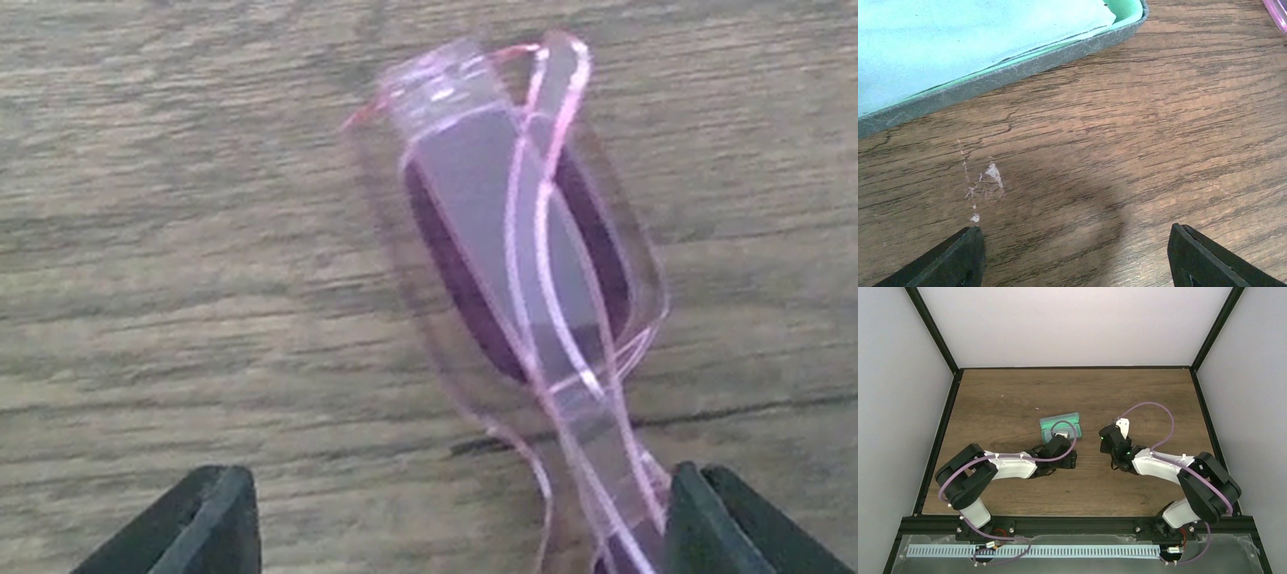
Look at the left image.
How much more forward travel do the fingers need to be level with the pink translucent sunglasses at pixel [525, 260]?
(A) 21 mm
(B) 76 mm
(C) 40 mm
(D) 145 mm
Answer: B
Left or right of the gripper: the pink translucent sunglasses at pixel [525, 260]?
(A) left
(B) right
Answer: B
